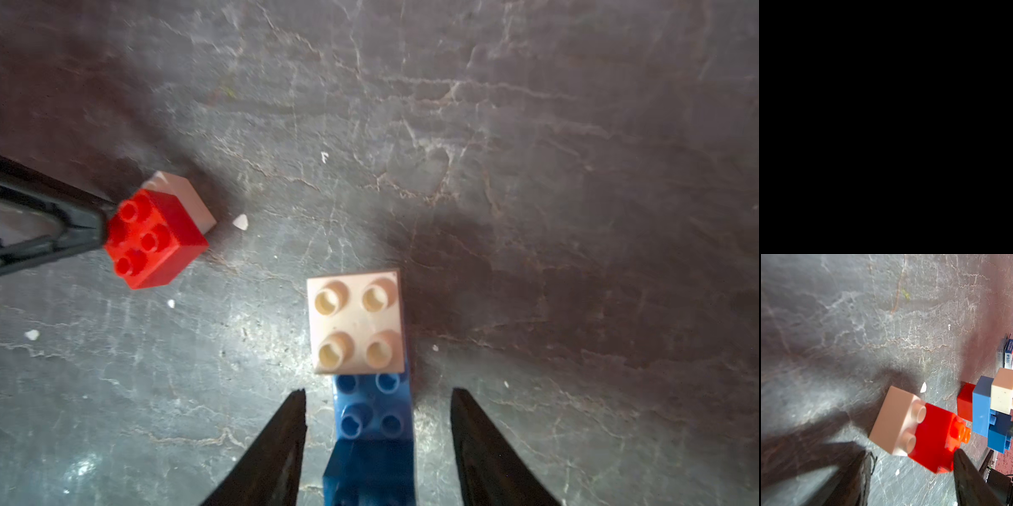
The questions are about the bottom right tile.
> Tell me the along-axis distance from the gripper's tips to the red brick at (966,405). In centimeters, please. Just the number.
10.2
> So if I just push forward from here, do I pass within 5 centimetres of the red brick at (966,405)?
No
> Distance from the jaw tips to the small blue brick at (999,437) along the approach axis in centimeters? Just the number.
7.9
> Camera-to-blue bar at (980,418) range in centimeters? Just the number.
20.3
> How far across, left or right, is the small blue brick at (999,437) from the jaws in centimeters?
right 10.3
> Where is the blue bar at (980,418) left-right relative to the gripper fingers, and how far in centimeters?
right 8.2
